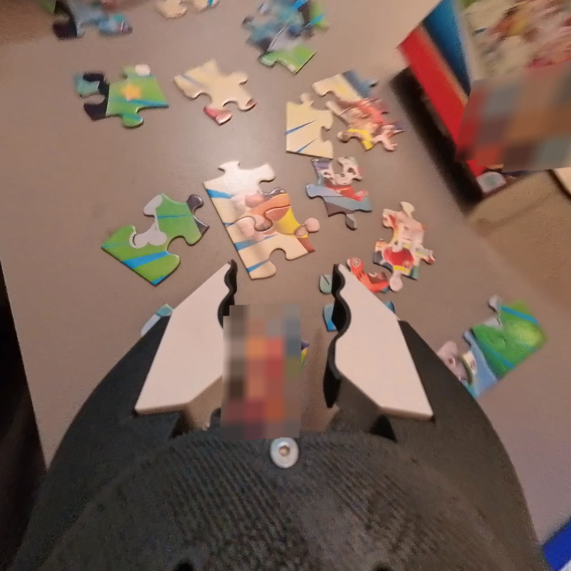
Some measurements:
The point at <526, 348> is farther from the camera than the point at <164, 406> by 153mm.
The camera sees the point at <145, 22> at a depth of 219mm.
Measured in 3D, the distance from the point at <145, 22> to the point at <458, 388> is 355mm.
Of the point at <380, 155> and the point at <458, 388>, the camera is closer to the point at <458, 388>.
